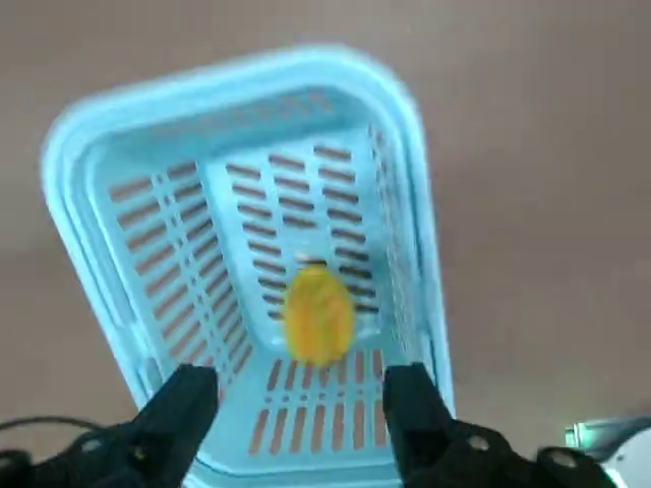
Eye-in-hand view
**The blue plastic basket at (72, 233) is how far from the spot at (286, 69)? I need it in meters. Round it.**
That's roughly 0.17 meters.

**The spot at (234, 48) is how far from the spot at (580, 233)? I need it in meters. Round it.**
That's roughly 0.39 meters.

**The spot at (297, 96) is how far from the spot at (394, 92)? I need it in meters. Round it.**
That's roughly 0.06 meters.

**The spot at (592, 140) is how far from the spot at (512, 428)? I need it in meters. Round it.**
That's roughly 0.35 meters.

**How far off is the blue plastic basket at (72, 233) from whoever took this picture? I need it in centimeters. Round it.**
That's 25 centimeters.

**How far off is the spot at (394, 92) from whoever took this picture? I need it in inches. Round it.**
I'd say 8 inches.

